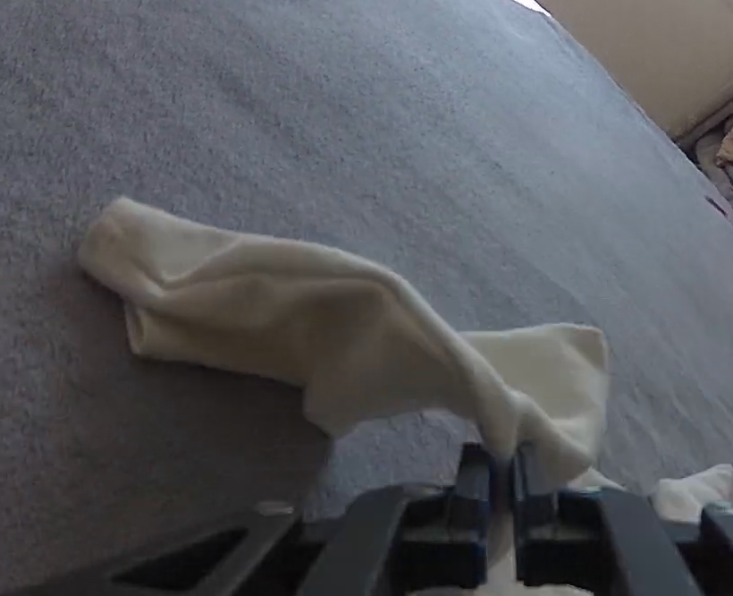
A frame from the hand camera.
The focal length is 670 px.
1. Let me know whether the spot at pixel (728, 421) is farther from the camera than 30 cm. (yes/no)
Yes.
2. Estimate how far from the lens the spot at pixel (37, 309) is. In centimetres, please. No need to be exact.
19
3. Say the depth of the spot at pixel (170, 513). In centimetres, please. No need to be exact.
18
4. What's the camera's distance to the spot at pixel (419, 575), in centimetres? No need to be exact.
9
